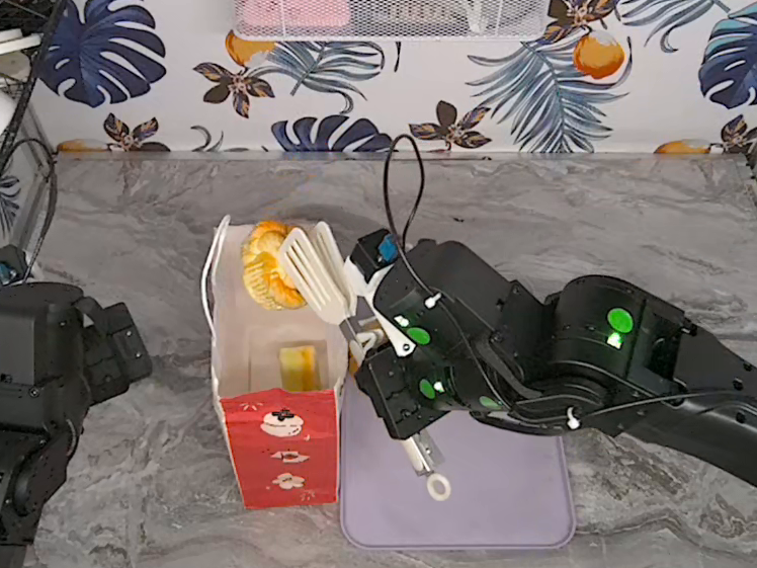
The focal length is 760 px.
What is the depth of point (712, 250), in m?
1.123
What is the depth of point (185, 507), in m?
0.880
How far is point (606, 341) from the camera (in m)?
0.419
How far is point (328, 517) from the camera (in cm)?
87.1
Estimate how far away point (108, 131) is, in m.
1.236
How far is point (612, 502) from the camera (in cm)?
88.3
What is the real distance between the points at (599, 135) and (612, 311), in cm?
86.7
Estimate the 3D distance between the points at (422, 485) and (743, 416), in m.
0.276
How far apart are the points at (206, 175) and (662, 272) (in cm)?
70.9
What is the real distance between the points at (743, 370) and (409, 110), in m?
0.834
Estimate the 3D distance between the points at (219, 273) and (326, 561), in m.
0.352
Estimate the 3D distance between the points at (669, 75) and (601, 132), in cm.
14.0
